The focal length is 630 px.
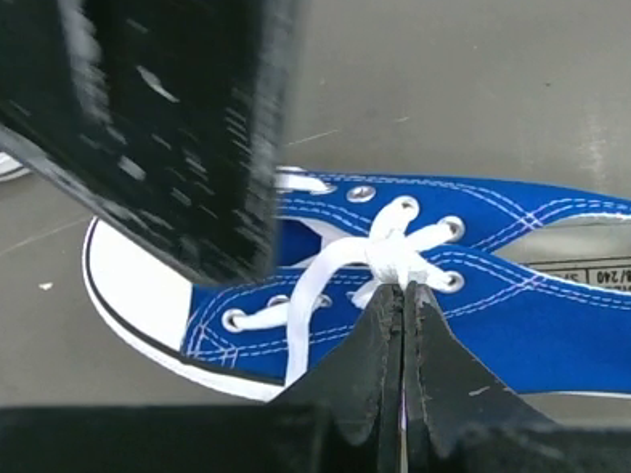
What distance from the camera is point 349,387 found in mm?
87

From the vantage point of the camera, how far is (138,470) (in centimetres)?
3.4

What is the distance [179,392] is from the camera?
0.914 ft

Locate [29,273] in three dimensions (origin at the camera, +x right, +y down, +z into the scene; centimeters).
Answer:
(-13.2, 1.7, 31.1)

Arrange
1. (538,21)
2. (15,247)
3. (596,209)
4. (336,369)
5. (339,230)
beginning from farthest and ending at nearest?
1. (15,247)
2. (538,21)
3. (339,230)
4. (596,209)
5. (336,369)

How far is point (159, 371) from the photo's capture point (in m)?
0.283

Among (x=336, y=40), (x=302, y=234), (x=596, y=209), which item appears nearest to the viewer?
(x=596, y=209)

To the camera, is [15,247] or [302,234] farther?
[15,247]

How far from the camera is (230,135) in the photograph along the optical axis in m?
0.087

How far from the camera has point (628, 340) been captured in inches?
7.50

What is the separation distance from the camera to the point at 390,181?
20.8 centimetres

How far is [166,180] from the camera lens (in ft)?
0.296

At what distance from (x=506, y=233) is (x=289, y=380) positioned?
0.314 ft

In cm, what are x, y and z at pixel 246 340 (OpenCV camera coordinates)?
(-2.5, 3.8, 23.8)

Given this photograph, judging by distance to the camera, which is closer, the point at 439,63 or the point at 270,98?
the point at 270,98

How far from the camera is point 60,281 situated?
0.306m

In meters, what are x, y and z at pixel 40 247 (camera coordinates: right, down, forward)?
(-0.127, 0.005, 0.312)

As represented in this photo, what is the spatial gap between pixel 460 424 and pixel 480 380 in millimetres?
17

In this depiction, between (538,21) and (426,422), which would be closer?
(426,422)

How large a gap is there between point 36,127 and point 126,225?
0.058ft

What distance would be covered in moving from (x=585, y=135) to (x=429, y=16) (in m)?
0.089

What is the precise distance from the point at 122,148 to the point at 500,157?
201mm
